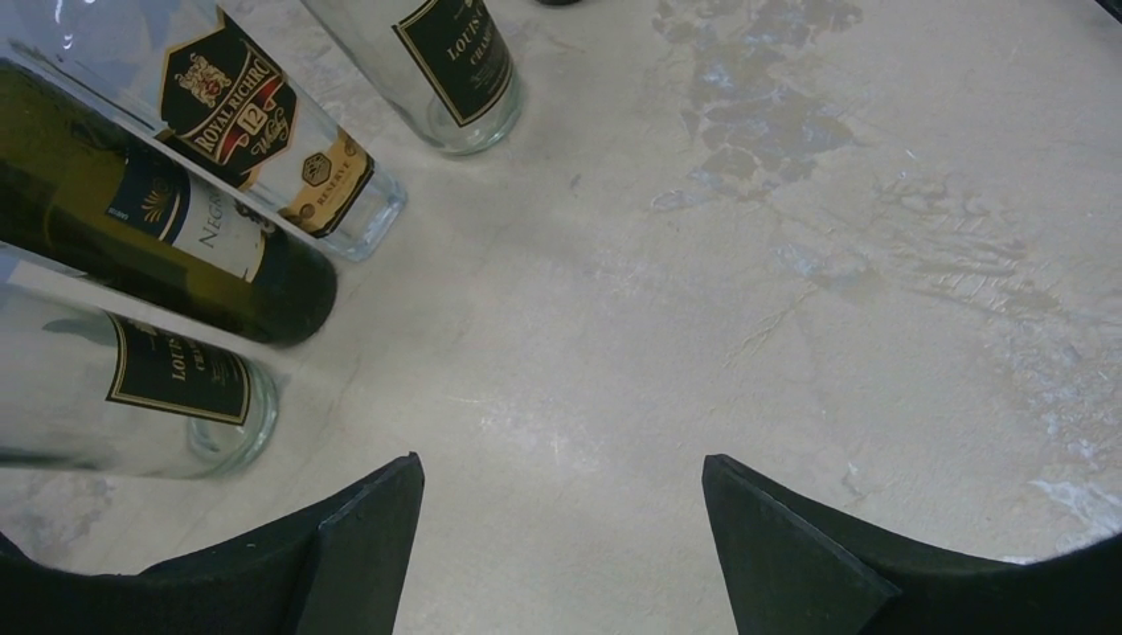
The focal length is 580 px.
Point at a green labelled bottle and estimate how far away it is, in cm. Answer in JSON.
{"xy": [106, 208], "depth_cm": 24.8}
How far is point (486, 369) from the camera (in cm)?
33.6
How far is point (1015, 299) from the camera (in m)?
0.266
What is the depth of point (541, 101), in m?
0.388
